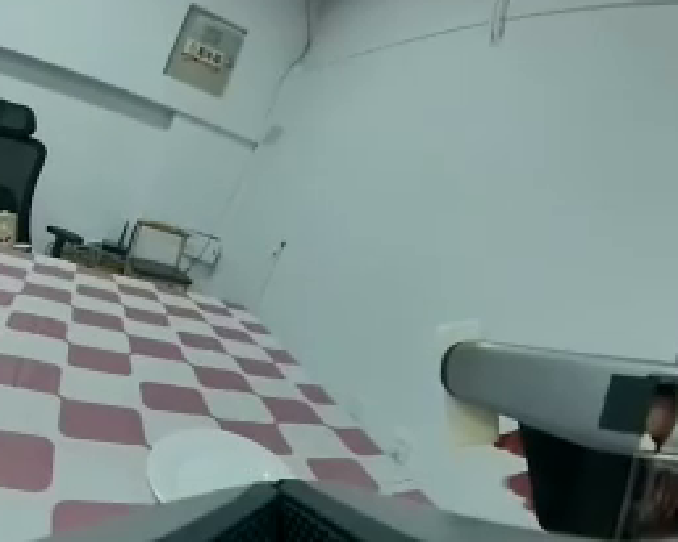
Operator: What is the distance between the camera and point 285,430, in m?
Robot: 0.49 m
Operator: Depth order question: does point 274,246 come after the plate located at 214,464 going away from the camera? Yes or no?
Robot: yes
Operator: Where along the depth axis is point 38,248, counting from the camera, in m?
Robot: 2.25 m
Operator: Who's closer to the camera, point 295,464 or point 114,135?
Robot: point 295,464
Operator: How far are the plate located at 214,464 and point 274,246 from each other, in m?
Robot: 2.14 m
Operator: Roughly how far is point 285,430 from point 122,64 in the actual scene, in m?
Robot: 2.70 m
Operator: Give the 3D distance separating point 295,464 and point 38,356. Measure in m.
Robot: 0.33 m
